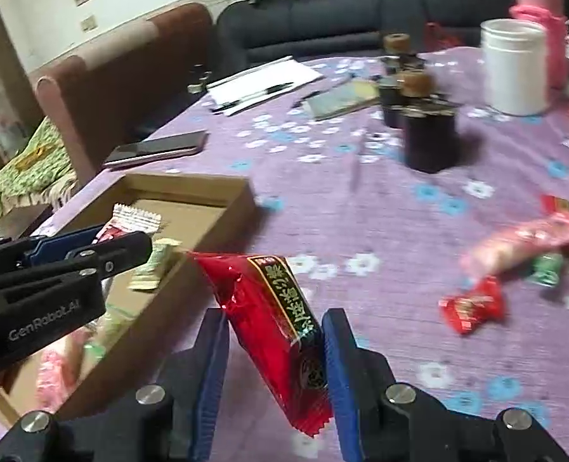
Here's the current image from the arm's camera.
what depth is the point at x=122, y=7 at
78.9 inches
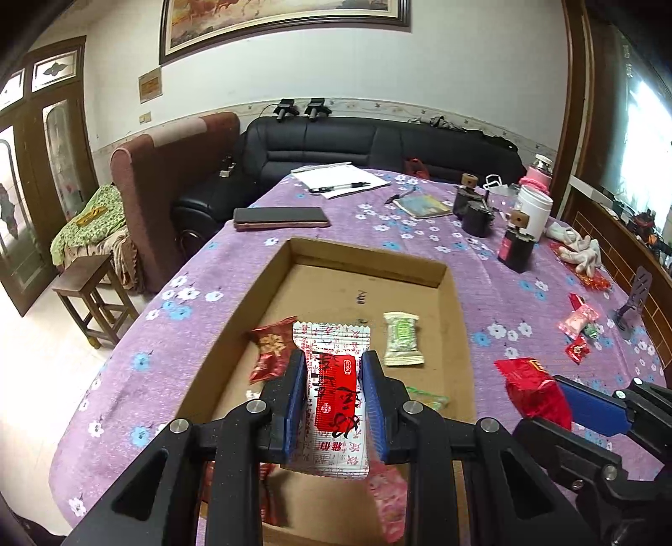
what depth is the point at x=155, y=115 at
57.2 inches
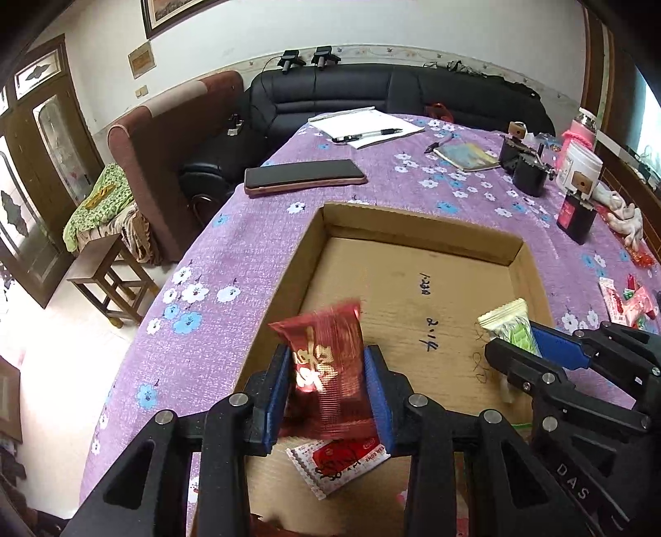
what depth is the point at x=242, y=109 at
47.6 inches
